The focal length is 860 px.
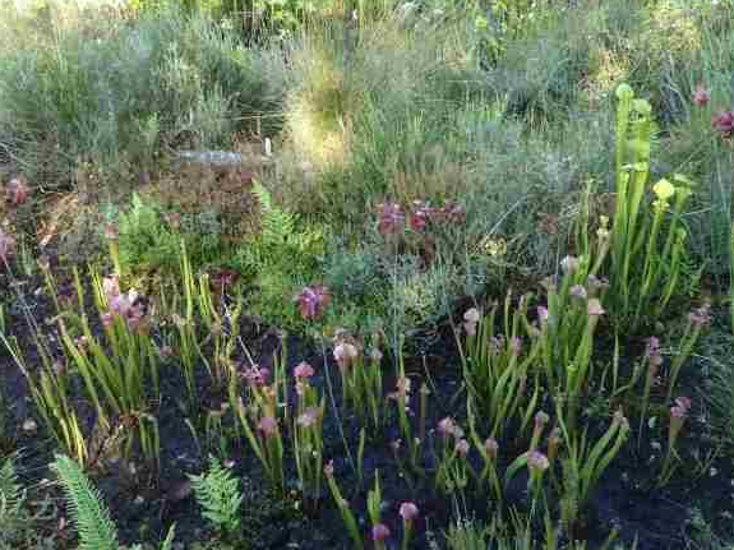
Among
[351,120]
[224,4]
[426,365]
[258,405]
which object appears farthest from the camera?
[224,4]

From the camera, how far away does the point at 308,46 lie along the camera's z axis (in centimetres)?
413

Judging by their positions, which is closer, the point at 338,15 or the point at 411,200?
the point at 411,200

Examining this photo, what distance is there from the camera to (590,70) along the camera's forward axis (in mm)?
4363

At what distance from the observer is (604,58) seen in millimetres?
4289

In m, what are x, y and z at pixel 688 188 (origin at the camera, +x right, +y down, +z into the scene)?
(1.13, -0.30, 3.11)

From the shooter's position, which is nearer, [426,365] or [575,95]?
[426,365]

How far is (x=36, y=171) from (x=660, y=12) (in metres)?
3.20

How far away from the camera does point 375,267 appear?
3064mm

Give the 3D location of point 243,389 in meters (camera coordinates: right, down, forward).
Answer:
(-0.40, 0.37, 2.78)

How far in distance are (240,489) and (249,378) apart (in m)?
0.33

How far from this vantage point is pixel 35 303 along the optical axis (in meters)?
3.20

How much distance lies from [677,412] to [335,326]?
3.64 ft

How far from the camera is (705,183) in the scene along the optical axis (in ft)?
10.6

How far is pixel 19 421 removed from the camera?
2711mm

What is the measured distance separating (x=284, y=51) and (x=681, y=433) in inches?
110

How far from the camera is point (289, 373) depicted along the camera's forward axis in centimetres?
285

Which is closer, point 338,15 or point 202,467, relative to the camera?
point 202,467

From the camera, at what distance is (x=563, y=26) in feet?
14.9

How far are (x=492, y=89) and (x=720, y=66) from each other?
99 centimetres

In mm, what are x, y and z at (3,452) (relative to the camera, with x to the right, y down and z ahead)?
(-1130, 551, 2609)

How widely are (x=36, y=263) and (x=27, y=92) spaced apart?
1.02 meters

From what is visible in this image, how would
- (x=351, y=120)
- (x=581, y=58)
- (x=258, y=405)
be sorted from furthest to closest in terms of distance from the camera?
(x=581, y=58) > (x=351, y=120) > (x=258, y=405)
